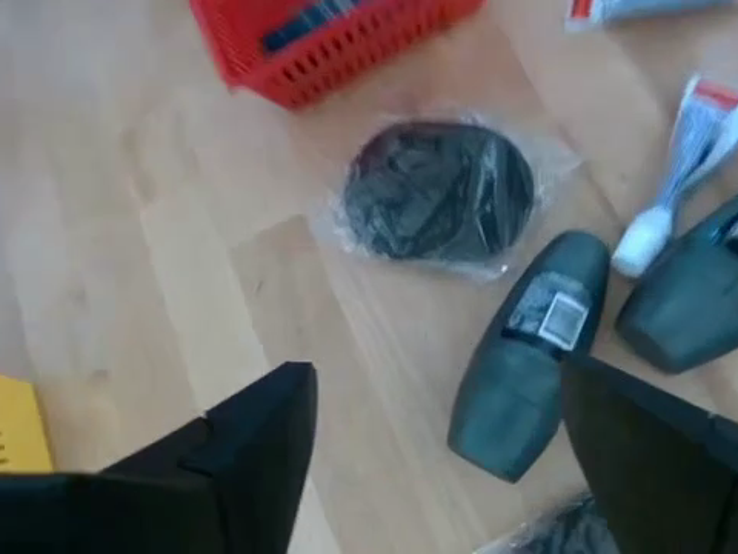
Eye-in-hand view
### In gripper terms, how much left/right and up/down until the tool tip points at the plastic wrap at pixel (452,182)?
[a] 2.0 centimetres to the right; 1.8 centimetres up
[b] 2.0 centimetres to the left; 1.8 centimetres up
[a] 2.0 centimetres to the right; 1.8 centimetres up

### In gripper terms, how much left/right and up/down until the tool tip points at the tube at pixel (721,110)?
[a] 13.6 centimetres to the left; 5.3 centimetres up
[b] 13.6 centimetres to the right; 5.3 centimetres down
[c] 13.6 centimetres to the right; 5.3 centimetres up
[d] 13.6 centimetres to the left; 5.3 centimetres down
[c] 13.6 centimetres to the right; 5.3 centimetres up

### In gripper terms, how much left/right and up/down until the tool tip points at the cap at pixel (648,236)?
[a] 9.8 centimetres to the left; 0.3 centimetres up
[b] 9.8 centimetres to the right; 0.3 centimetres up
[b] 9.8 centimetres to the right; 0.3 centimetres up

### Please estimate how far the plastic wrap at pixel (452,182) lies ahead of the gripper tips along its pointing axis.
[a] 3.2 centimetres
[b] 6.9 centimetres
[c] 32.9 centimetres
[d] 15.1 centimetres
[d] 15.1 centimetres

